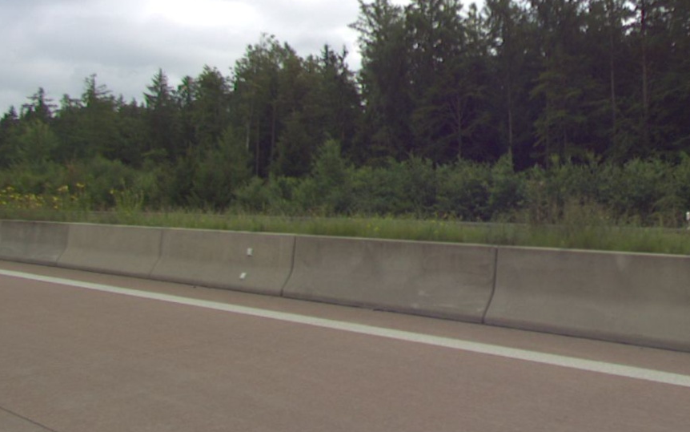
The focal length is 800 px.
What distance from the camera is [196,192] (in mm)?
78686

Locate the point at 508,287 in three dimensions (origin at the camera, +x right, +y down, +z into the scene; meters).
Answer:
(1.74, 0.74, 8.33)

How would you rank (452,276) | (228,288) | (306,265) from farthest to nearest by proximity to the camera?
(228,288), (306,265), (452,276)

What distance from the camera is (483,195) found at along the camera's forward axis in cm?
5665

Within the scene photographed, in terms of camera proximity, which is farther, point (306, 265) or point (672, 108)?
point (672, 108)

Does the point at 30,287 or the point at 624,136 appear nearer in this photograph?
the point at 30,287

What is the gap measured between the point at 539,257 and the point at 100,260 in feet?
31.2

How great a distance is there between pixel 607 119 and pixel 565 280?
236ft

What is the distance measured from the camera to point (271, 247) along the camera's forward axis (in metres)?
11.5

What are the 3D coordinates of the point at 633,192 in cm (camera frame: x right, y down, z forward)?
(1781, -134, 4718)

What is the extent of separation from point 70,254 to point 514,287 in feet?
34.3

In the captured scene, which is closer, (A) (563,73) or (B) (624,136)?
(B) (624,136)

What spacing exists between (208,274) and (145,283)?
1593 millimetres

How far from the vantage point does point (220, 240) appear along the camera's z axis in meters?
12.4

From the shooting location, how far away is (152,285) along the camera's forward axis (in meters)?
13.1

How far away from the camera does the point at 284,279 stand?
36.5 ft

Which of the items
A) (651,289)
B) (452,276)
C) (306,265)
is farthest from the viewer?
(306,265)

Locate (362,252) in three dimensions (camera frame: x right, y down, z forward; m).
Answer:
(0.25, 0.44, 10.04)

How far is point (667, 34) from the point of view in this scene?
7112 cm

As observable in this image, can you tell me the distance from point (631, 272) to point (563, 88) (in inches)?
2831

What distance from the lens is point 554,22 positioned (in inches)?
3020

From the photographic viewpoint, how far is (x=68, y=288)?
1310 cm

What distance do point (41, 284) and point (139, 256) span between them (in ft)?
4.94
